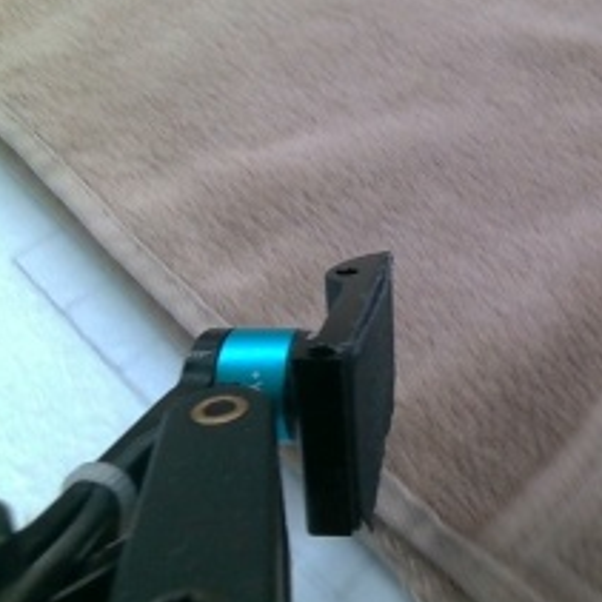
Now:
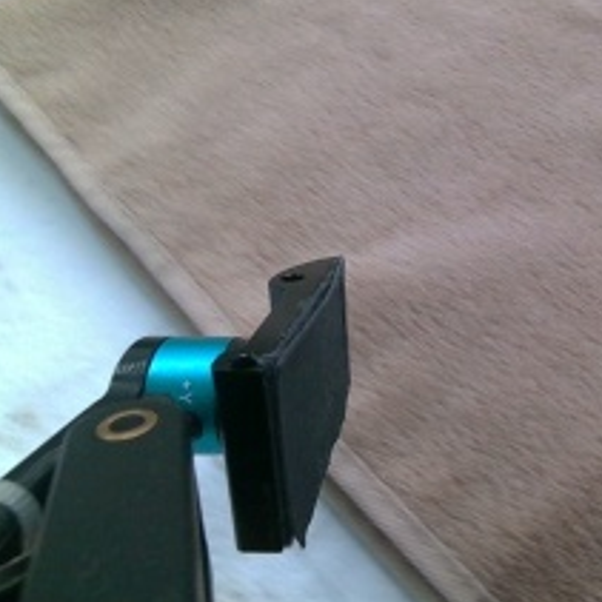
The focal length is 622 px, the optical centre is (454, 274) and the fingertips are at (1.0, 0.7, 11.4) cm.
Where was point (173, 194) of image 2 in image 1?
[64, 99]
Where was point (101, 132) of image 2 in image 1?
out of view
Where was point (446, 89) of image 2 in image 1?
[360, 5]
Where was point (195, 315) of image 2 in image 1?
[82, 213]
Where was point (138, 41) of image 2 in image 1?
out of view
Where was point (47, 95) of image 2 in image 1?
out of view
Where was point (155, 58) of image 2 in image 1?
out of view
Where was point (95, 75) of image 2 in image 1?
out of view
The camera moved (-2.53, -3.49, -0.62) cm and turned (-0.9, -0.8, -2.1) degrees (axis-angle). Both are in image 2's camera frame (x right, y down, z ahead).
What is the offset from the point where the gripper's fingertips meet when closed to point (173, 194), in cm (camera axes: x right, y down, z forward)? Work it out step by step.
Match in image 1: (64, 99)
Lens distortion: small
Corrected for the turn = (64, 99) rotated by (0.9, 0.8, 2.1) degrees = (81, 76)
Disparity in y = 76 - 194 = -118 px
Pixels from centre = 76 - 274 = -198 px
Depth = (focal length * move down - pixels from centre * move ahead) / disparity = (622 * (-3.49) - (-198) * (-0.62)) / (-118) = (-2170.78 - 122.76) / (-118) = -2293.54 / (-118) = 19.4 cm
Right of the camera = (x - centre x) * depth / focal length = (173 - 454) * 19.4 / 622 = -8.8 cm
Down from the camera = (y - centre y) * depth / focal length = (194 - 274) * 19.4 / 622 = -2.5 cm
Offset = (right, down, depth) - fingertips = (-8.8, -2.5, 19.4) - (1.0, 0.7, 11.4) = (-9.8, -3.2, 8.0) cm
If I closed now, would that point be between the fingertips? no
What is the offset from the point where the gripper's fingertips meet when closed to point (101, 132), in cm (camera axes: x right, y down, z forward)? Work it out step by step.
Match in image 1: out of view, so can't triangulate
Estimated depth ≈ 20.1 cm
Right of the camera = (x - centre x) * depth / focal length = (101 - 454) * 20.1 / 622 = -11.4 cm
Down from the camera = (y - centre y) * depth / focal length = (132 - 274) * 20.1 / 622 = -4.6 cm
Offset = (right, down, depth) - fingertips = (-11.4, -4.6, 20.1) - (1.0, 0.7, 11.4) = (-12.4, -5.3, 8.7) cm
If I closed now, would that point be between the fingertips? no
